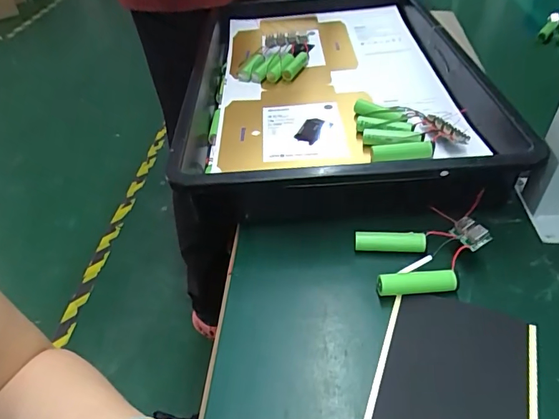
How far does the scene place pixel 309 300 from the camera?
39.3cm

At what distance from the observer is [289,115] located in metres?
0.568

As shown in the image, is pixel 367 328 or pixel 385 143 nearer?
pixel 367 328

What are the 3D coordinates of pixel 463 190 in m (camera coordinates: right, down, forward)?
(0.174, -0.018, 0.410)

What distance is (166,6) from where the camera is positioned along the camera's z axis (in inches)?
29.50

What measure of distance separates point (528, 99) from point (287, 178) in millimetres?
760

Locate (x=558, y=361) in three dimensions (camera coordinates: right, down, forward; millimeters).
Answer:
(211, 115, 327)

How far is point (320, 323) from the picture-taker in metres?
0.366

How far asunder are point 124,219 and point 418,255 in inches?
58.15

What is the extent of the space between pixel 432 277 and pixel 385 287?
0.139 feet

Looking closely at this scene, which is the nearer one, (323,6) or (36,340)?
(36,340)

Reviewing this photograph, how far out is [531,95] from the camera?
2.966 ft

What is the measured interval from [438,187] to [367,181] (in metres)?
0.070

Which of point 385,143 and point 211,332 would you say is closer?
point 385,143

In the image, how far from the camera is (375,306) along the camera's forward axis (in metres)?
0.374

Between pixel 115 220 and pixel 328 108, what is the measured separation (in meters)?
1.283

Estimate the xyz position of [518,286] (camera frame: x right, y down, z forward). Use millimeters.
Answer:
(207, 67, 376)

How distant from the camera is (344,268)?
0.409m

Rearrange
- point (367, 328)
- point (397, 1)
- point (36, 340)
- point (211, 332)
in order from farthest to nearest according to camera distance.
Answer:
point (211, 332), point (397, 1), point (367, 328), point (36, 340)

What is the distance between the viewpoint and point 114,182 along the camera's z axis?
2041 millimetres

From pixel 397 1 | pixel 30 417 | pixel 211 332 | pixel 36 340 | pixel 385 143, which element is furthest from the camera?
pixel 211 332

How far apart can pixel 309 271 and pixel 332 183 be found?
8.7 centimetres

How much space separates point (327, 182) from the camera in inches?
15.77
